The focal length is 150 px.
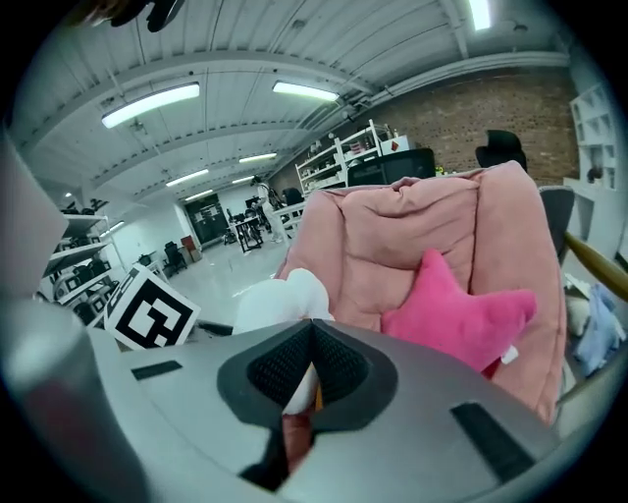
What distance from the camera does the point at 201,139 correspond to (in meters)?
2.12

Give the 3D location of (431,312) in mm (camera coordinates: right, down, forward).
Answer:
(178, 98, 182)

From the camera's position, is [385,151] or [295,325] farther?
[385,151]

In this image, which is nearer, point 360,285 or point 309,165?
point 360,285

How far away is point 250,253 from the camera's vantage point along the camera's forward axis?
3.25 metres

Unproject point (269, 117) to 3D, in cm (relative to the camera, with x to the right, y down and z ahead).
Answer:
(-100.4, -289.3, 254.0)

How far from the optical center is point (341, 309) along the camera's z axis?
41.5cm

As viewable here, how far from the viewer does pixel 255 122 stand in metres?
2.55

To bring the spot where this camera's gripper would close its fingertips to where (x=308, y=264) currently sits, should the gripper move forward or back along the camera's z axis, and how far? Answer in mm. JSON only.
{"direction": "forward", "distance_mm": 313}

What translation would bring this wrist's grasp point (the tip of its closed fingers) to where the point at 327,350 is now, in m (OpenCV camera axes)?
(0.015, 0.014, -0.020)

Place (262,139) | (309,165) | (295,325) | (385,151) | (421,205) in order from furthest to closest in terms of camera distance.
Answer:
(309,165), (262,139), (385,151), (421,205), (295,325)

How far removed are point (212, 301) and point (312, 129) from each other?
4247 mm

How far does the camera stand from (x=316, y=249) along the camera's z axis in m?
0.43

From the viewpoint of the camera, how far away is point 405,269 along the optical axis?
35.8 centimetres

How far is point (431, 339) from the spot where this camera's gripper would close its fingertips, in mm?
196

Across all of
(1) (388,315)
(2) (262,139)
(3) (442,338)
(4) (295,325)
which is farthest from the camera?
(2) (262,139)

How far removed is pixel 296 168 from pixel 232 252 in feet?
10.81

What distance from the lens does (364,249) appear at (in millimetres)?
406

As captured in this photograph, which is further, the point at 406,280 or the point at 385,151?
the point at 385,151

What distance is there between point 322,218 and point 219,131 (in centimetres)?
356.3

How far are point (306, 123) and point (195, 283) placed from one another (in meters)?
4.42

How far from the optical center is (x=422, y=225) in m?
0.30

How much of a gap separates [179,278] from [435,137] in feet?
21.58

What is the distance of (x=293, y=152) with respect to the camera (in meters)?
4.69

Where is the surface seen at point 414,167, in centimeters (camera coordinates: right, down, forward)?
(48.0, -39.3, 58.1)

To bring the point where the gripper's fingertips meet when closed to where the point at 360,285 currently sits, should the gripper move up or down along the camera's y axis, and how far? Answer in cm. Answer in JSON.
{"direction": "down", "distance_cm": 5.0}

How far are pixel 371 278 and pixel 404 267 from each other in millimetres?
95
